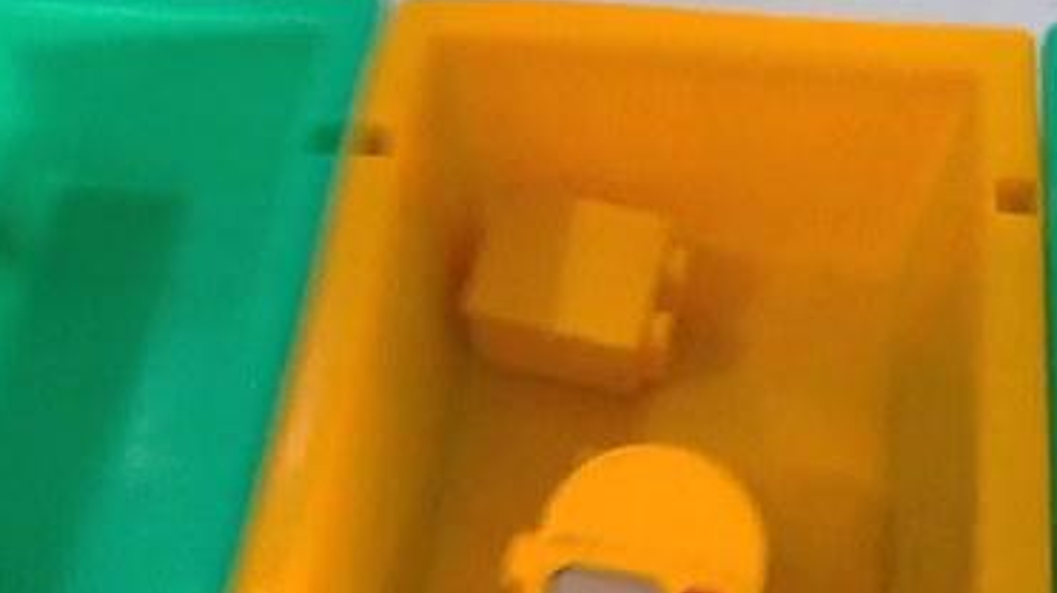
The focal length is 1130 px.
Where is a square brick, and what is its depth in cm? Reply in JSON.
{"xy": [579, 297], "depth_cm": 23.6}
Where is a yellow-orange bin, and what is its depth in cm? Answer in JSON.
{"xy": [964, 354], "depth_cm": 19.2}
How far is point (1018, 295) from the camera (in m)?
0.18
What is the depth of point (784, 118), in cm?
21.5
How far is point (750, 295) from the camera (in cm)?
26.2
